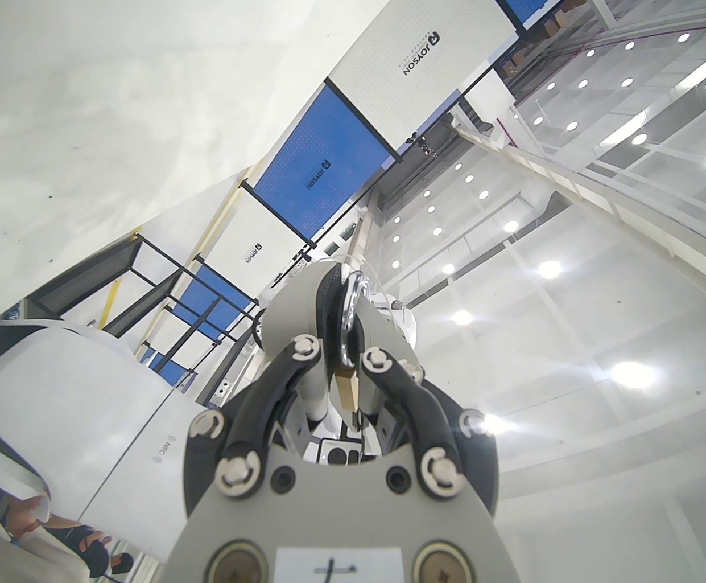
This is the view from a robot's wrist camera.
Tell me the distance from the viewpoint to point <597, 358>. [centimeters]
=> It's roughly 660.2 cm from the lens.
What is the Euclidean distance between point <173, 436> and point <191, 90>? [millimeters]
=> 448 mm
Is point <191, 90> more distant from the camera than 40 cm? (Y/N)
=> N.
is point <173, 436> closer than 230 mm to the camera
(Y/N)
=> N.
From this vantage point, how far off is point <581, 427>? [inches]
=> Somewhere near 244.7 in.
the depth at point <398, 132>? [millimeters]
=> I'd say 2820 mm.
